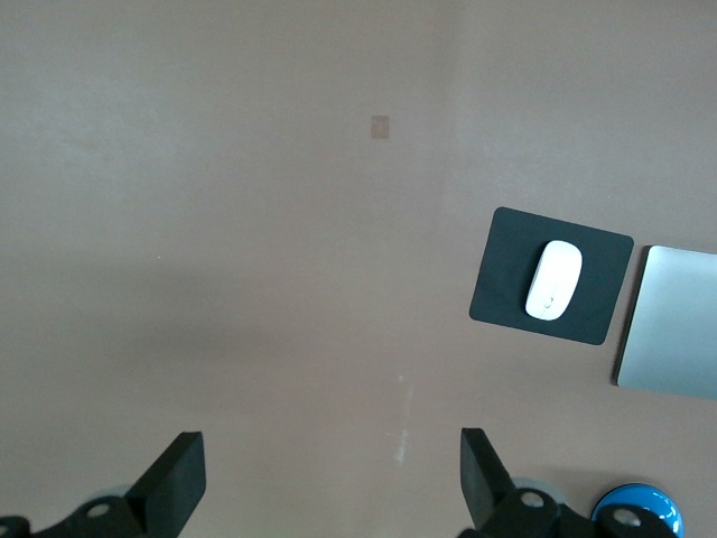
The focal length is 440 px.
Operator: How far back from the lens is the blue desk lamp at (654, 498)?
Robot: Around 65.4 centimeters.
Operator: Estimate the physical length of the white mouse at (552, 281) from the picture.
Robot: Around 11.4 centimeters.
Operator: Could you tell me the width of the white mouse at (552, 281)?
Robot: Around 6.0 centimeters.
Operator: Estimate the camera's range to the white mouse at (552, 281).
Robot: Around 59.3 centimeters.
